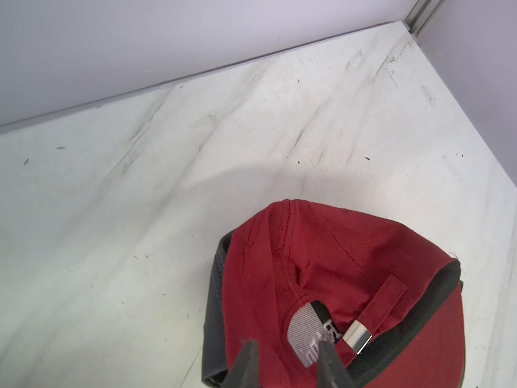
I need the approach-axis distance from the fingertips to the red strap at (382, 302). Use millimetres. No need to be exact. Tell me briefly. About 96 mm, forward only.
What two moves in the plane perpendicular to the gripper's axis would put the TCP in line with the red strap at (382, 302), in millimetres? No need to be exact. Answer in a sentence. Move the gripper 79 mm to the right and 70 mm down.
